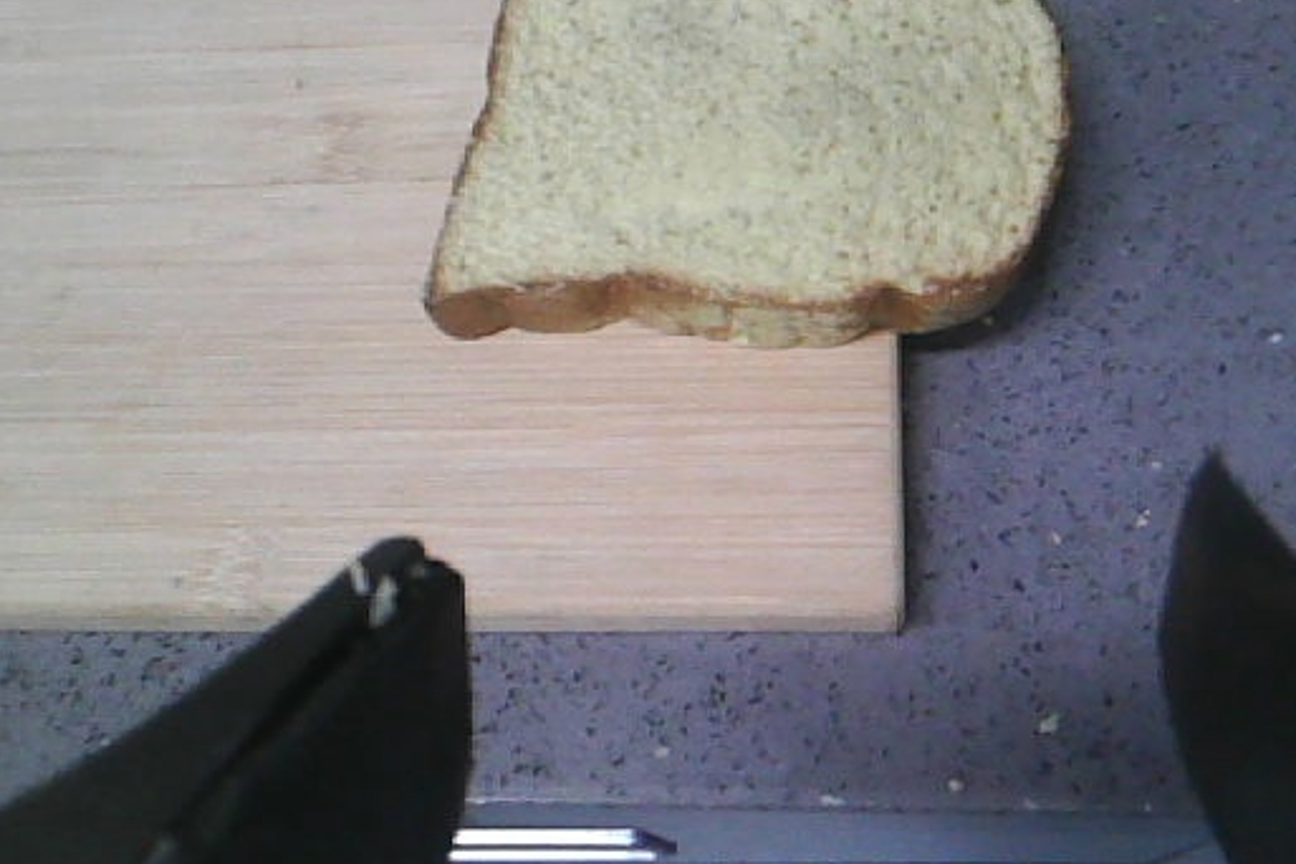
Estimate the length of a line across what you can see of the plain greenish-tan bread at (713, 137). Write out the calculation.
Physical size ≈ 13.8 cm
Edge pixels: (476, 130), (1062, 148)
Apparent size = sqrt((1062 - 476)^2 + (148 - 130)^2) = 586 px
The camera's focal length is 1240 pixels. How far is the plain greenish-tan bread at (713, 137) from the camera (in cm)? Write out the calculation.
Distance = focal length * physical size / apparent size = 1240 * 13.8 / 586 = 29.2 cm
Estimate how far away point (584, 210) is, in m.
0.286
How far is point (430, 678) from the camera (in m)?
0.106
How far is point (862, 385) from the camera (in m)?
0.276
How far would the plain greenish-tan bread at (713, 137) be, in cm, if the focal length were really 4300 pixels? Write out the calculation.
Distance = focal length * physical size / apparent size = 4300 * 13.8 / 586 = 101.3 cm
